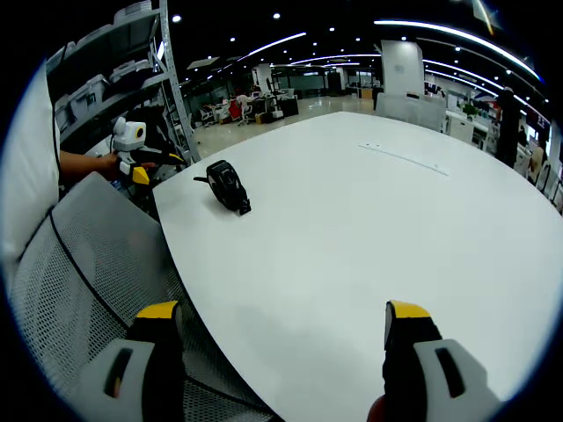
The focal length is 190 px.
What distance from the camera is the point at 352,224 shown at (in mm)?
276

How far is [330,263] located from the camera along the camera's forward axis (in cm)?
23.0

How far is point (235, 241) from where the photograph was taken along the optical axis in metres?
0.28

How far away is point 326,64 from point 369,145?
686.1 centimetres

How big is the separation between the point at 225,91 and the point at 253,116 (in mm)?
2056

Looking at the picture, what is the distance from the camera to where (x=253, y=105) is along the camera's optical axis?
4235 mm

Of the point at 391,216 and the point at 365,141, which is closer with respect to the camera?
the point at 391,216

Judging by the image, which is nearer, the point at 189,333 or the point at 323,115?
the point at 189,333

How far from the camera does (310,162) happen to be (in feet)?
1.53

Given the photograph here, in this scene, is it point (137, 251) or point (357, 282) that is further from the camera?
point (137, 251)

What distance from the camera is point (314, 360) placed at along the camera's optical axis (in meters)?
0.14

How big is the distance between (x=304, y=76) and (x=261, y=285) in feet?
22.78

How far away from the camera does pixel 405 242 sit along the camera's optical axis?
0.754ft

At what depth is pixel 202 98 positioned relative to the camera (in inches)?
191.70

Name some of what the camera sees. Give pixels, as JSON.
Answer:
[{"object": "grey mesh seat", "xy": [80, 255]}]

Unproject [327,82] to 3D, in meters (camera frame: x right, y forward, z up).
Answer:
(1.509, 5.188, 4.776)

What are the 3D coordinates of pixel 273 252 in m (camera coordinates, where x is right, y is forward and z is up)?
(-0.017, 0.258, -0.050)

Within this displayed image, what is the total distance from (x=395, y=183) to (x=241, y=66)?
6807mm
